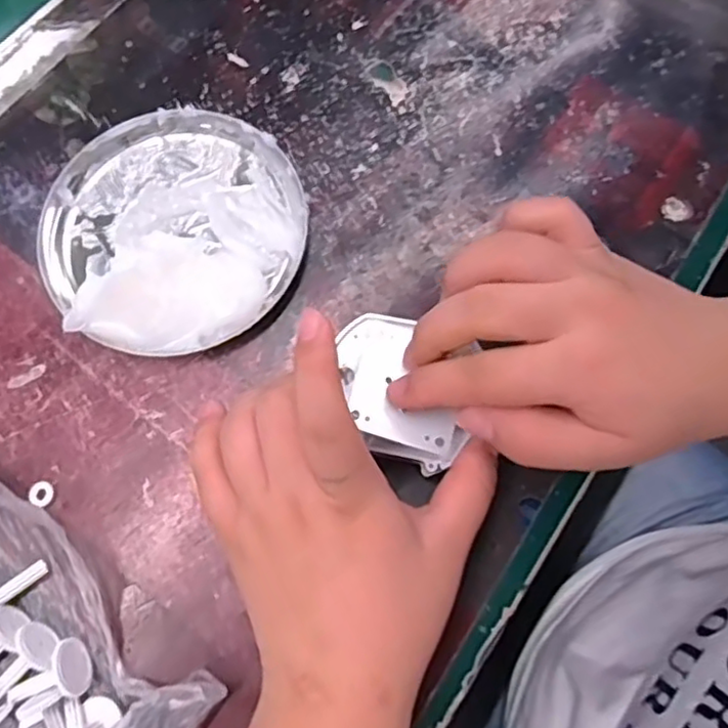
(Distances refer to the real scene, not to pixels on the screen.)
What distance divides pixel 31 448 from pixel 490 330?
8.36 inches

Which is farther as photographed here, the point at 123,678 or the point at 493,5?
the point at 493,5

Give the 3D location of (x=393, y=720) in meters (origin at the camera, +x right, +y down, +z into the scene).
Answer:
(0.009, 0.115, 0.236)

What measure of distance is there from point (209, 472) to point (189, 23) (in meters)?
0.259

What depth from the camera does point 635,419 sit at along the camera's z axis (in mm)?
234

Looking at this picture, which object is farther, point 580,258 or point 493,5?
point 493,5

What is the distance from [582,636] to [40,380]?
0.312 meters

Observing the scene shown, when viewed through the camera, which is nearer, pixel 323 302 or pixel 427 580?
pixel 427 580

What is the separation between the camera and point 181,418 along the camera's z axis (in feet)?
0.999

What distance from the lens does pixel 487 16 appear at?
1.178 feet

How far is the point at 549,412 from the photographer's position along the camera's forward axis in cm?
23.9

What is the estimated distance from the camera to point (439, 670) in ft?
0.939

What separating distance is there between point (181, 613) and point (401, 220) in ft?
0.667

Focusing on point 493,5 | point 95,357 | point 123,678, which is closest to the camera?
point 123,678

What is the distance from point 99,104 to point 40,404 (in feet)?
0.541

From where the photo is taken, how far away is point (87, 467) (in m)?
0.300

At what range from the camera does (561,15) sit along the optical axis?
1.181 feet

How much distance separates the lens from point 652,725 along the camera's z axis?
0.285m

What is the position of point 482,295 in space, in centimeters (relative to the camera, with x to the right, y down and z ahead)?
(4.1, -2.5, 22.8)

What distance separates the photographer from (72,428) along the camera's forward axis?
11.93 inches

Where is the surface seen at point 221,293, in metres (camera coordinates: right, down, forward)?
(-0.066, -0.034, 0.299)

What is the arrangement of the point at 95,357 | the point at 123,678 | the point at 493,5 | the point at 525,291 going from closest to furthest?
the point at 525,291
the point at 123,678
the point at 95,357
the point at 493,5

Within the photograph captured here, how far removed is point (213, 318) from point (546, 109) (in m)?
0.209
